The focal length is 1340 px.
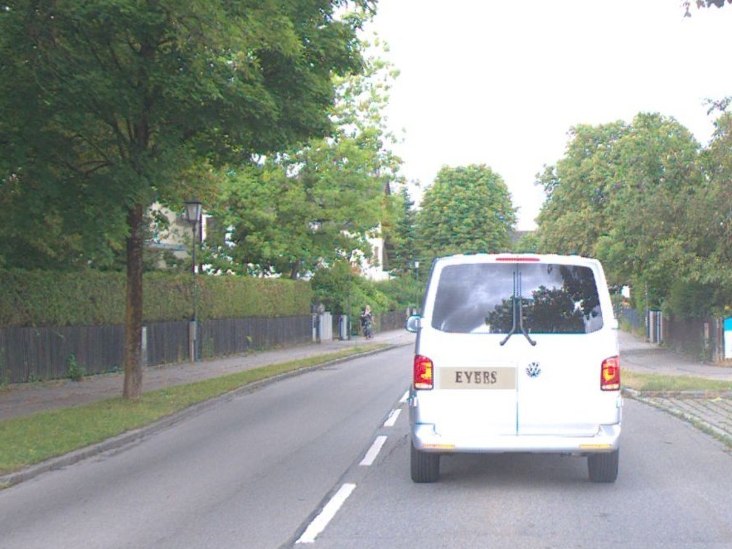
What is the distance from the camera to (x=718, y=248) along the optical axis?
97.1 feet

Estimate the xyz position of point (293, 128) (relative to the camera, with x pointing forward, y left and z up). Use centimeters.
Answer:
(2303, 121, 235)

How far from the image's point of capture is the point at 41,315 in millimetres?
27188

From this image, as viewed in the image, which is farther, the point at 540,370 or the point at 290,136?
the point at 290,136

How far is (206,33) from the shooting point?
54.1 ft

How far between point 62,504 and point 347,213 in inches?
1533

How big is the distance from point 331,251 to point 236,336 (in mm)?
10675

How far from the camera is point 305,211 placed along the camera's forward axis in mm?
51516

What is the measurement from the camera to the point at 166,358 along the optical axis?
114ft

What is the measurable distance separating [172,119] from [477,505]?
460 inches

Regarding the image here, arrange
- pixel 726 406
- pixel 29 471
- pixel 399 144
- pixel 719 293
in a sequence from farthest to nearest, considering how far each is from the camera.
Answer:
pixel 399 144 > pixel 719 293 > pixel 726 406 > pixel 29 471

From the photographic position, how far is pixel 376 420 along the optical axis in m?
18.8

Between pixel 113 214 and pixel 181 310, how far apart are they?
594 inches

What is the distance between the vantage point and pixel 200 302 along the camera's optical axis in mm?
37389

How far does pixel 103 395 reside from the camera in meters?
25.1

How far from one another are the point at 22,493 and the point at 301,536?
408 centimetres

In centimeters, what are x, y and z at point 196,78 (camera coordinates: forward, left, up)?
(1960, 237, 265)

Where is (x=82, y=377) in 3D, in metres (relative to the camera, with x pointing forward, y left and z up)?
(28.78, 5.82, -2.05)

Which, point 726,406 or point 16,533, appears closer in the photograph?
point 16,533

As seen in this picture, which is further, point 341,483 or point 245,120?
point 245,120

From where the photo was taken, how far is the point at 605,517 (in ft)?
32.7

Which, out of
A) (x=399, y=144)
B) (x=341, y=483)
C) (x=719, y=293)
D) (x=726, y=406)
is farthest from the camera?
(x=399, y=144)

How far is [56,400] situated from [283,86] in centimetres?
641
